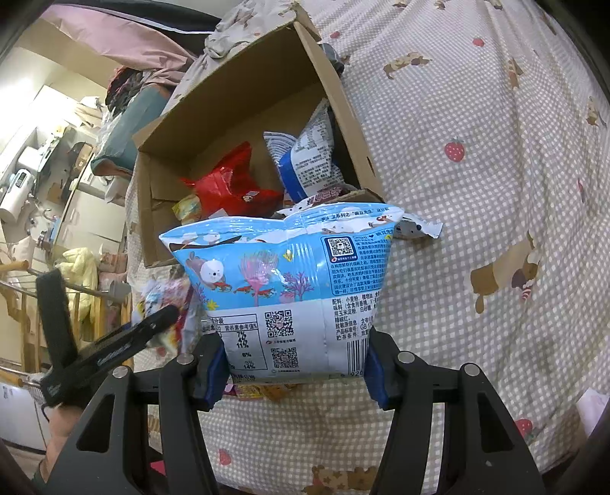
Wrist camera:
I'd like the distance from the camera to the spot at pixel (355, 299). (in cm)
=> 8.1 centimeters.
the spot at pixel (363, 68) vs the spot at pixel (349, 440), which is further away
=> The spot at pixel (363, 68).
From this vantage point, how far off is the spot at pixel (426, 121)? (in cm)
=> 18.9 centimeters.
what is distance between the spot at pixel (349, 440) and the spot at pixel (463, 88)
(in cm)
=> 37.6 centimeters.
Quick one: depth of the spot at pixel (463, 88)? (in cm)
=> 16.1 centimeters.
Depth reading at the spot at pixel (211, 368)? (in cm)
=> 7.3 centimeters.
I want to know how far the spot at pixel (355, 299) is from the spot at pixel (426, 121). (in cm)
=> 22.1 centimeters.
What's the camera depth reading for the spot at pixel (195, 175)? (in cm)
=> 34.6 centimeters.
